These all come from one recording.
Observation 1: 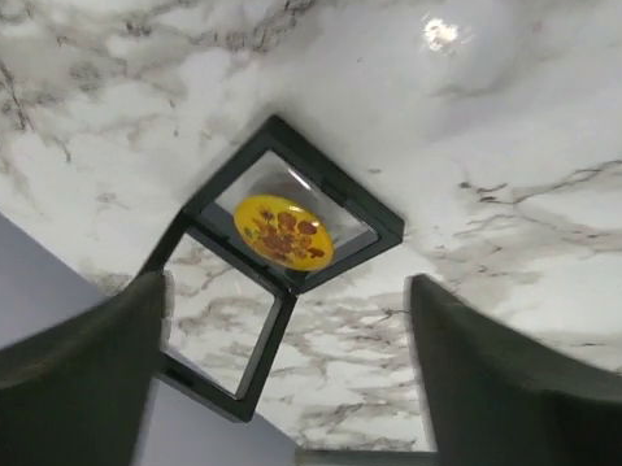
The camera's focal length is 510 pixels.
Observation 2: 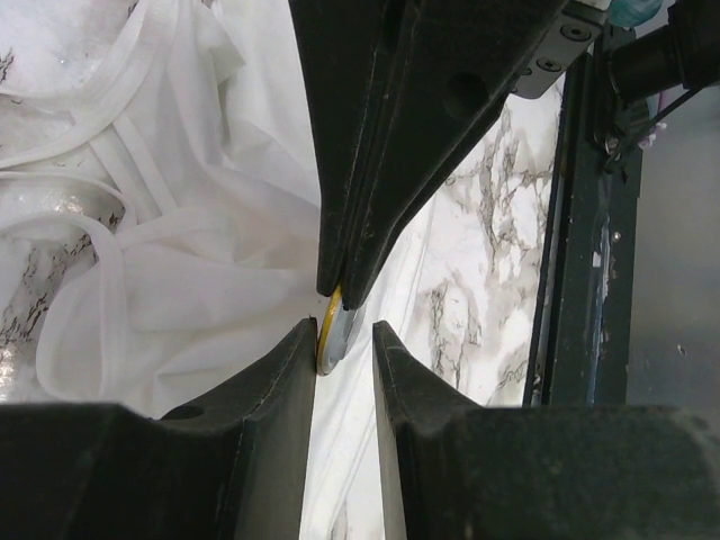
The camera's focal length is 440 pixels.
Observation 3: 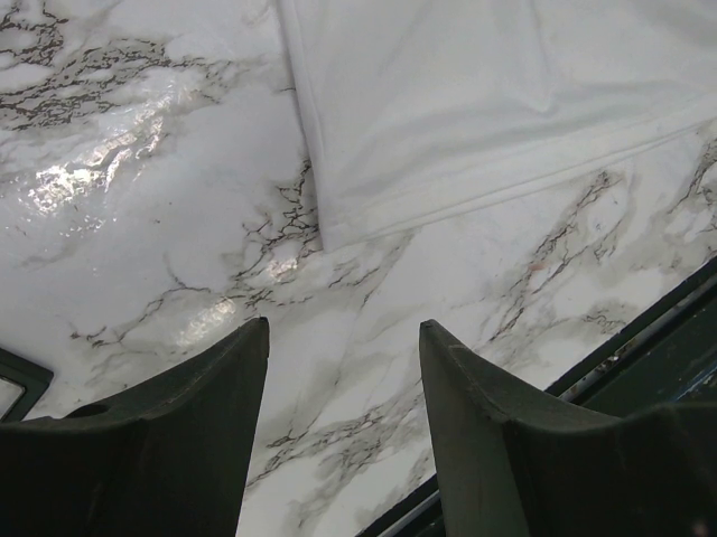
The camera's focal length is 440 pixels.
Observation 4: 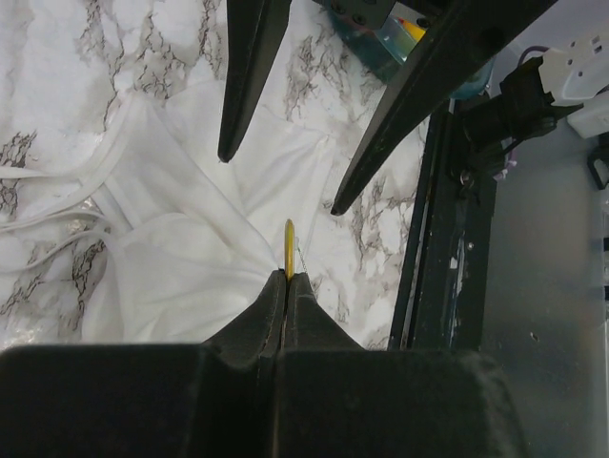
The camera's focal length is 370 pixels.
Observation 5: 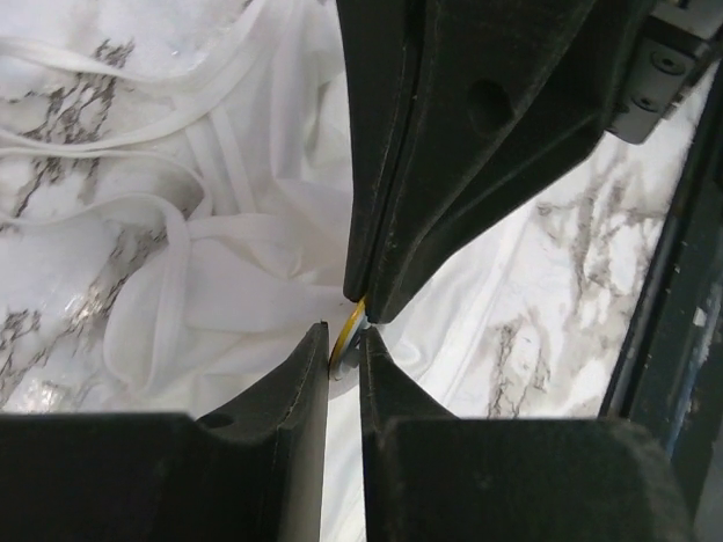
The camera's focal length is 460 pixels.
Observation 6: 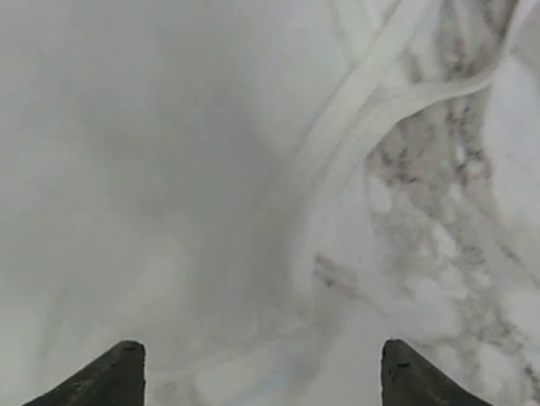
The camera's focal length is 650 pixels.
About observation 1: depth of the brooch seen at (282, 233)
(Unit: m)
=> 0.208 m
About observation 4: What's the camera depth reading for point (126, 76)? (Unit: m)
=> 0.313 m
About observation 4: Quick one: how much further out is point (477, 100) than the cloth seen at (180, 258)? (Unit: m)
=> 0.310 m
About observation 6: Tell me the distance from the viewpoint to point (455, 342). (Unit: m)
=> 0.228 m
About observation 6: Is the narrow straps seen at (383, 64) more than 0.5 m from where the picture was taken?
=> No
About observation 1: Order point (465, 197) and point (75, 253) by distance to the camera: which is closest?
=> Point (465, 197)
